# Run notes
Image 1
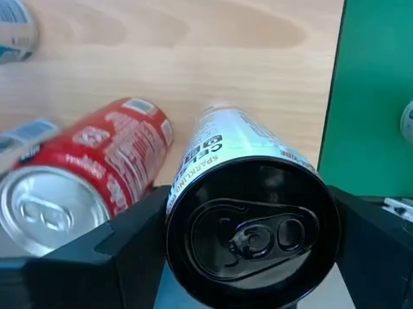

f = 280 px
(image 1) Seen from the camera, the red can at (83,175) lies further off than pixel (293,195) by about 0.05 m.
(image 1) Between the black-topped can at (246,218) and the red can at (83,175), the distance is 0.08 m.
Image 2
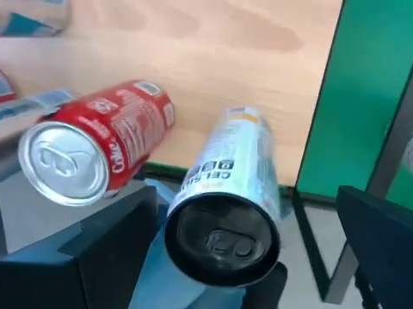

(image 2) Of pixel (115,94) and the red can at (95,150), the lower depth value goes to the red can at (95,150).
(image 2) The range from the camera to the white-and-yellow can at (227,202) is 0.13 m.
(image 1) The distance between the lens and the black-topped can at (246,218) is 0.08 m.
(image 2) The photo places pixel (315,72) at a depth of 0.23 m.
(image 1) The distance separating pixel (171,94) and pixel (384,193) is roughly 0.24 m.
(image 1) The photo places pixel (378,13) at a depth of 0.22 m.
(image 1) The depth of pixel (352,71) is 0.24 m.
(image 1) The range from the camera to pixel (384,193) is 0.29 m.
